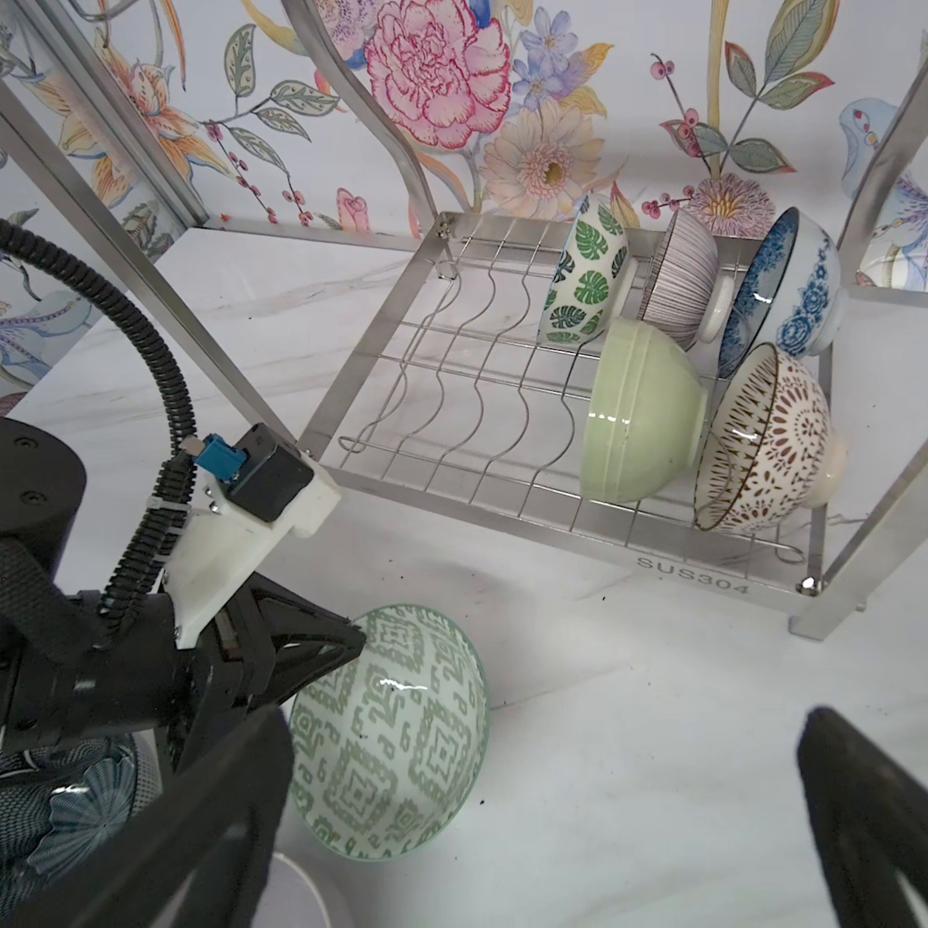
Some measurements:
are your jaws right of the plain bowl at x=645, y=419? True or false?

False.

Does the patterned bowl at x=392, y=720 need to move down or up in the image so that it reaches the plain bowl at x=645, y=419?

Up.

Name the horizontal direction in the image that the patterned bowl at x=392, y=720 should be moved to align with the gripper.

Right.

